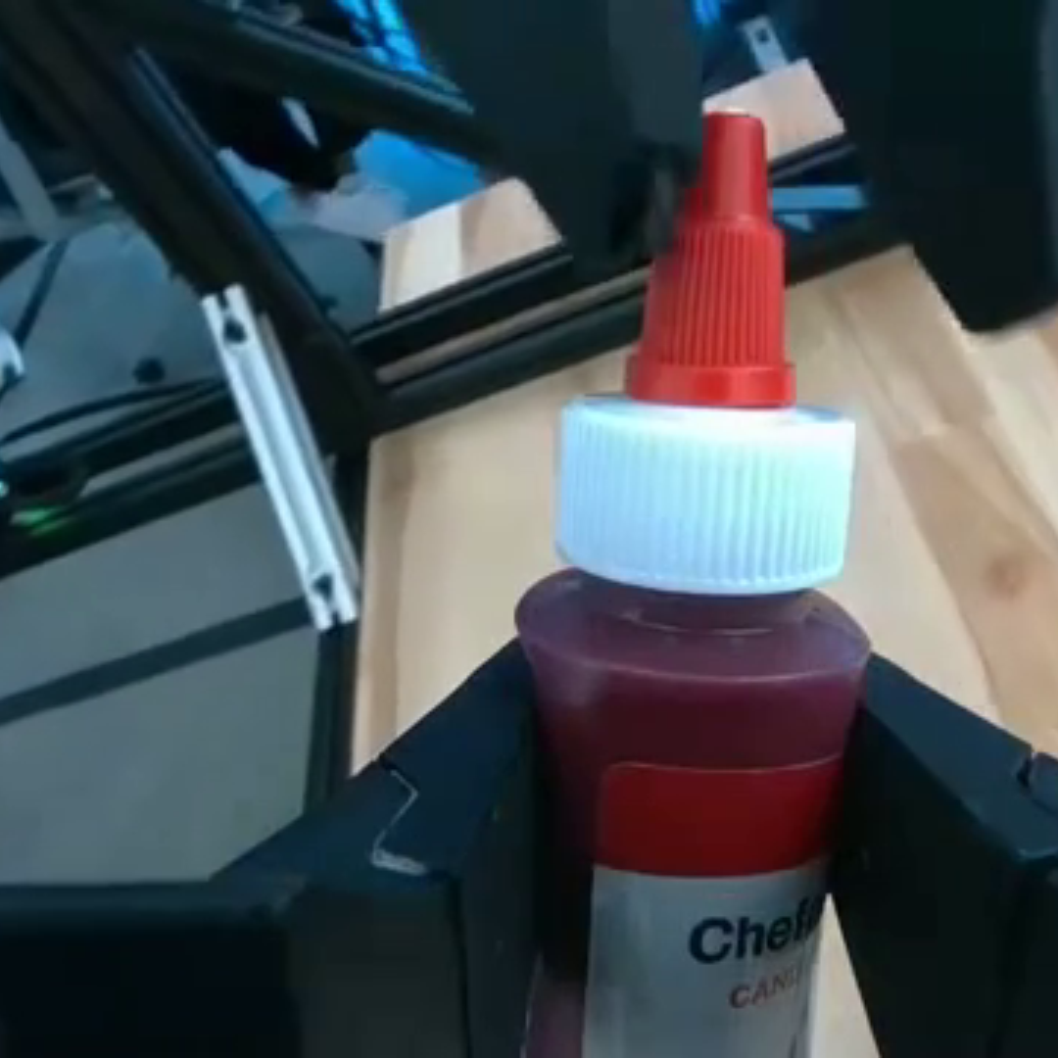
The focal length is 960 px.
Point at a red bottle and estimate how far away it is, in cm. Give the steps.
Location: (697, 659)
Opposite edges: (529, 592), (817, 584)
Size in pixels = sqrt((817 - 529)**2 + (592 - 584)**2) = 288 px
Real size ~ 2.7 cm
Depth = focal length * real size / size in pixels = 960 * 2.7 / 288 = 9.0 cm
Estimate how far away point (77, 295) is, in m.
2.853
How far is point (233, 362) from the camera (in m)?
0.416
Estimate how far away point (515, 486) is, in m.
0.434
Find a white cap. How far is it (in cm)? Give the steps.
Location: (703, 489)
Opposite edges: (561, 490), (848, 507)
Size in pixels = sqrt((848 - 561)**2 + (507 - 490)**2) = 288 px
Real size ~ 2.6 cm
Depth = focal length * real size / size in pixels = 960 * 2.6 / 288 = 8.7 cm
